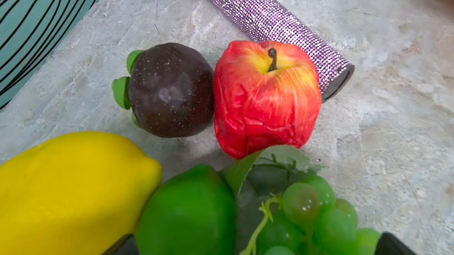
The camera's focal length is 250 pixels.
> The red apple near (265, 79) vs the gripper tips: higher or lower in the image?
Higher.
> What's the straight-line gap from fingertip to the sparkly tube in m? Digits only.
0.176
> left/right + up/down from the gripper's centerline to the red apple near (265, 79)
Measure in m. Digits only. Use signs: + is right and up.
(0.006, 0.039)
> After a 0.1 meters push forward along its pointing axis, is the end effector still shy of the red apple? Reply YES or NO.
NO.
